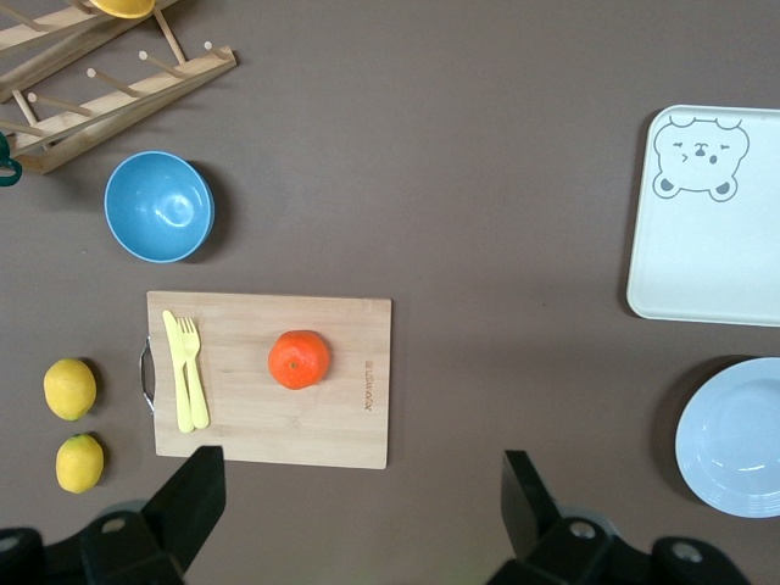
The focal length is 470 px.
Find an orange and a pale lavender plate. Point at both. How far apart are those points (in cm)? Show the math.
Orange: pixel (299, 360), depth ≈ 57.5 cm
Pale lavender plate: pixel (733, 439), depth ≈ 63.0 cm
Difference across the image ≈ 58.3 cm
Depth difference = 63.0 - 57.5 = 5.5 cm
Distance = √(difference across the image² + depth difference²) = √(58.3² + 5.5²) = 58.6 cm
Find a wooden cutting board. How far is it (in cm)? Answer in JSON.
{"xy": [268, 379], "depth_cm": 64.2}
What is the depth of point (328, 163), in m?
0.61
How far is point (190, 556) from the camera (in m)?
0.12
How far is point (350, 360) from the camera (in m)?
0.63
